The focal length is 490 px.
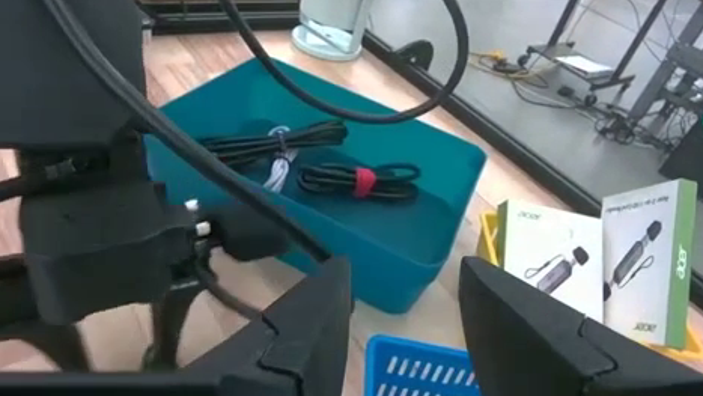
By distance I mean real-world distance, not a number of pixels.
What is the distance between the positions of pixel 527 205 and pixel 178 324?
27.4cm

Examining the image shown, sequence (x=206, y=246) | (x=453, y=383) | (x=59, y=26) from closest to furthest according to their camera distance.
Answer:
(x=59, y=26)
(x=206, y=246)
(x=453, y=383)

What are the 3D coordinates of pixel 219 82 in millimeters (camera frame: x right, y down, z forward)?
(-122, -107, 452)

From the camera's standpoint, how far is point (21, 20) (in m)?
0.15

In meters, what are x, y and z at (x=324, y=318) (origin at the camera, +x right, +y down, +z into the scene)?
(-0.004, 0.018, 0.075)

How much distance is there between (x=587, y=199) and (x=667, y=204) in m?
0.20

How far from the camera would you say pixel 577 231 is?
39.3cm

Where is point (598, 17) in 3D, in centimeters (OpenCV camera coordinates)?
(171.7, -125.6, 333.5)

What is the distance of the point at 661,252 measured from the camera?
0.34 metres

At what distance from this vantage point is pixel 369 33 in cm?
75.4

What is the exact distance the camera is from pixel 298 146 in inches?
18.36

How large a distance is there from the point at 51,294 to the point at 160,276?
0.04 meters

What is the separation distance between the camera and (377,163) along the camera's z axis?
0.51 meters

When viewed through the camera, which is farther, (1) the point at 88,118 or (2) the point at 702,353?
(2) the point at 702,353

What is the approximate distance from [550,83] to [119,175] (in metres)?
3.32

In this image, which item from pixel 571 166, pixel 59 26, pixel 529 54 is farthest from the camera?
pixel 529 54

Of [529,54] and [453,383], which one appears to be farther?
[529,54]

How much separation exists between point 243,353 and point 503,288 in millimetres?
48

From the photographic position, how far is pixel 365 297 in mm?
366

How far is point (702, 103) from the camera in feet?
8.49

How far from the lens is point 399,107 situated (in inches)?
24.84

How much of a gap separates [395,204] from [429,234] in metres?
0.05

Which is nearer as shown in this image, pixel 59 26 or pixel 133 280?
pixel 59 26
